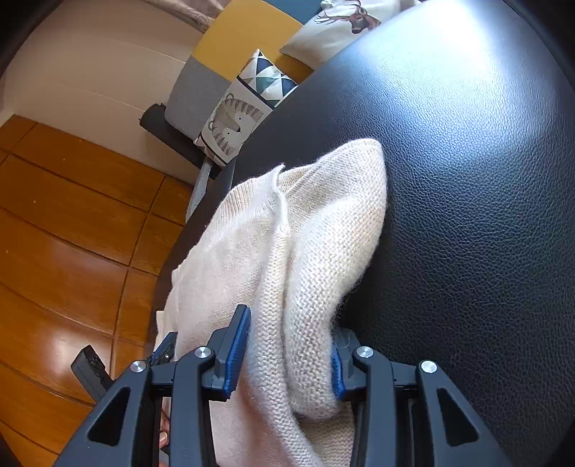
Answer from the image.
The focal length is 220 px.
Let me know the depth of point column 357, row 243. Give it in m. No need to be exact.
Around 0.11m.

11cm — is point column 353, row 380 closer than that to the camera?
Yes

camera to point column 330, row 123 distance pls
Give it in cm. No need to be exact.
Maybe 20cm.

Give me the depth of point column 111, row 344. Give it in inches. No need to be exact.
It's about 30in away.

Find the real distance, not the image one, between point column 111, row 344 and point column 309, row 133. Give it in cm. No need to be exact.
Estimated: 115cm.

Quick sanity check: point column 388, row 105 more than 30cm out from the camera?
No

